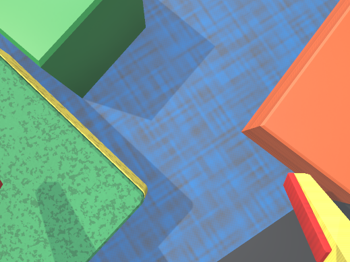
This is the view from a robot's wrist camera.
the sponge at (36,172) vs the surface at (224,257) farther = surface at (224,257)
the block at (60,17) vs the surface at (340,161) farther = surface at (340,161)
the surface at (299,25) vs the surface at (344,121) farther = surface at (299,25)
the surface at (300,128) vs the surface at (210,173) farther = surface at (210,173)
